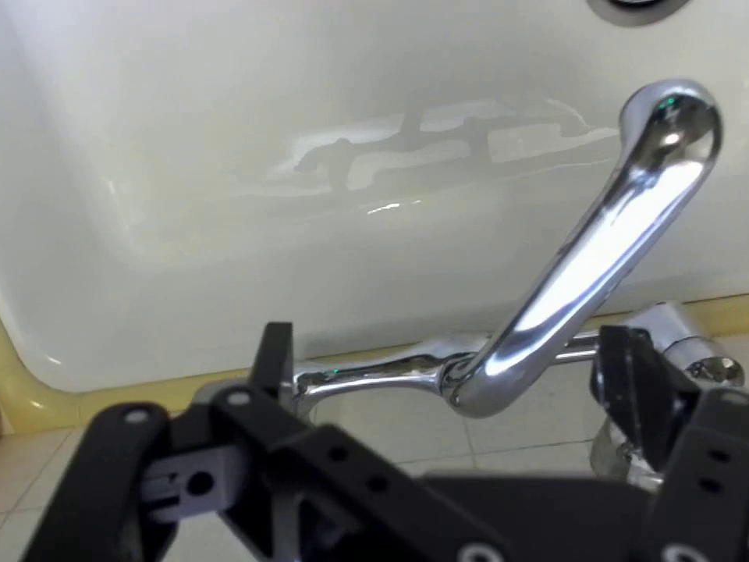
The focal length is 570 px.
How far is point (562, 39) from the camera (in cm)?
51.1
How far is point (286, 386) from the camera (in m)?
0.138
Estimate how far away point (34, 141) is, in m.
0.519
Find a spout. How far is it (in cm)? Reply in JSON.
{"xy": [670, 118], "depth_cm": 18.4}
